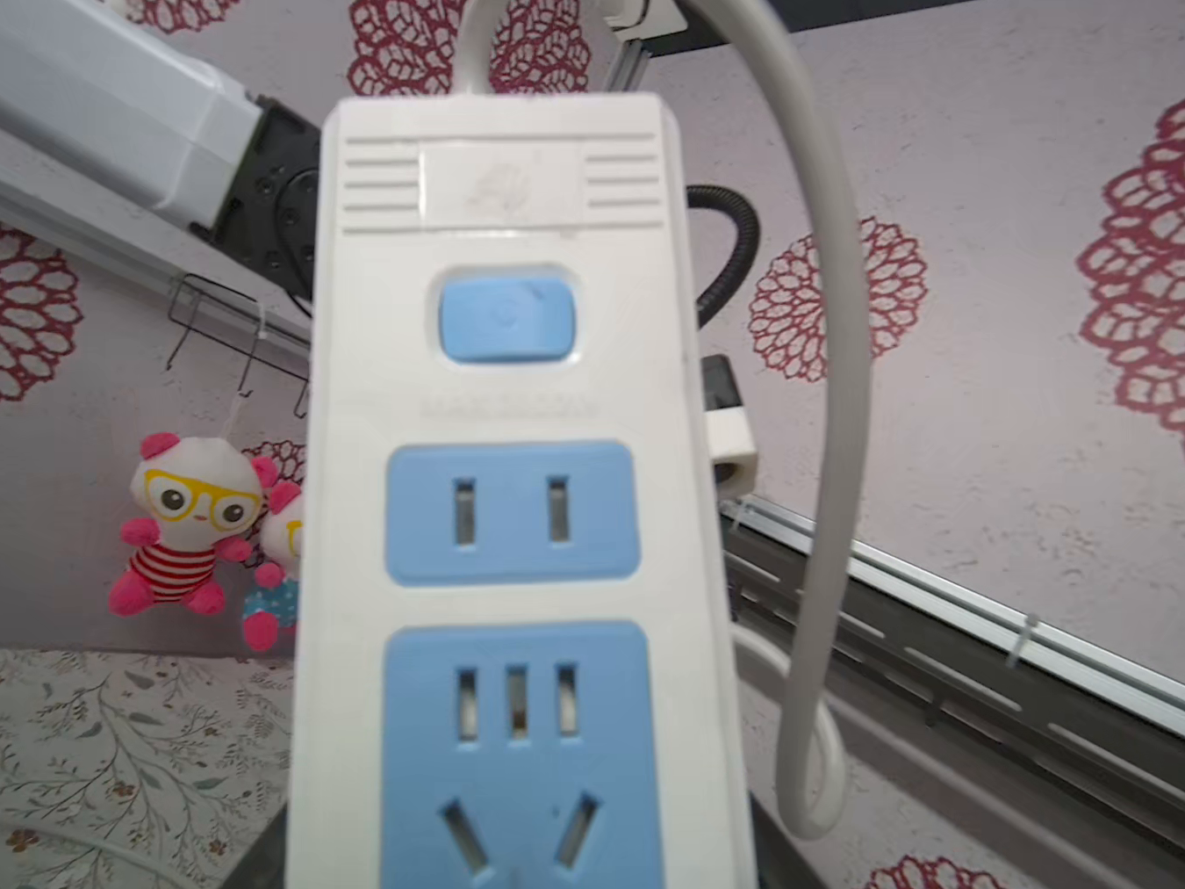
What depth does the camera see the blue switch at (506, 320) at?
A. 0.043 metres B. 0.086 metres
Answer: B
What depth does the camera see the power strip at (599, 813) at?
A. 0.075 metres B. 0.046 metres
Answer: A
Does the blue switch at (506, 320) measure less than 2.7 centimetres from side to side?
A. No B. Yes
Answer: B
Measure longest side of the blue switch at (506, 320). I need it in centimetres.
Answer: 2.0 centimetres
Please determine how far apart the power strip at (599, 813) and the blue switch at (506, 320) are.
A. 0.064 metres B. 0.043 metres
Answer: A
